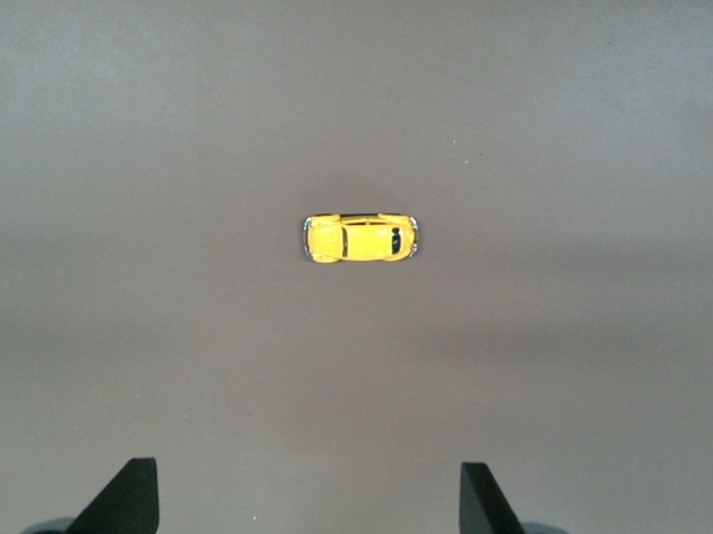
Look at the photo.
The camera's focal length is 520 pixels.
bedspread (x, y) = Not found.
camera depth of the spot at pixel (331, 228) = 49.7 cm.
car (x, y) = (363, 236)
range to the spot at pixel (484, 289) = 54.7 cm.
